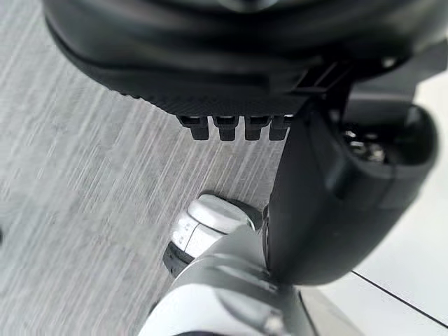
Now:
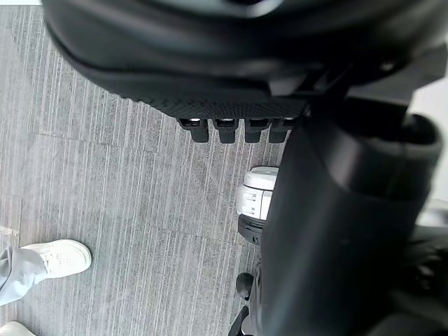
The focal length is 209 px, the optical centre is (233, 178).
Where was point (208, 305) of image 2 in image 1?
[113, 327]
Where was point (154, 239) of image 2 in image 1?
[76, 240]
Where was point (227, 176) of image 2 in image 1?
[175, 195]
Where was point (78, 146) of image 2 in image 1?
[27, 122]
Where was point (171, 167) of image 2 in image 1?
[120, 170]
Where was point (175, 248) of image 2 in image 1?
[96, 256]
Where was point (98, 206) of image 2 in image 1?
[26, 189]
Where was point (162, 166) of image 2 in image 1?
[110, 167]
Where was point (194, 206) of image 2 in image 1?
[131, 216]
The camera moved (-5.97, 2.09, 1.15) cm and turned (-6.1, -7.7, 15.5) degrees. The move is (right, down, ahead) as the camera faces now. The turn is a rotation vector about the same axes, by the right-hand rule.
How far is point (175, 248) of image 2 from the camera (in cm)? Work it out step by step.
In image 1: (96, 256)
Lens distortion: small
With the camera's turn undone = (96, 256) rotated by (6.1, 7.7, -15.5) degrees = (157, 254)
Parallax in x = 157 - 175 = -18 px
Pixels from centre = 157 - 233 = -76 px
Depth = (focal length × move right - pixels from centre × move ahead) / parallax = (209 × (-5.97) - (-76) × 1.15) / (-18) = (-1247.73 - (-87.4)) / (-18) = -1160.33 / (-18) = 64.5 cm
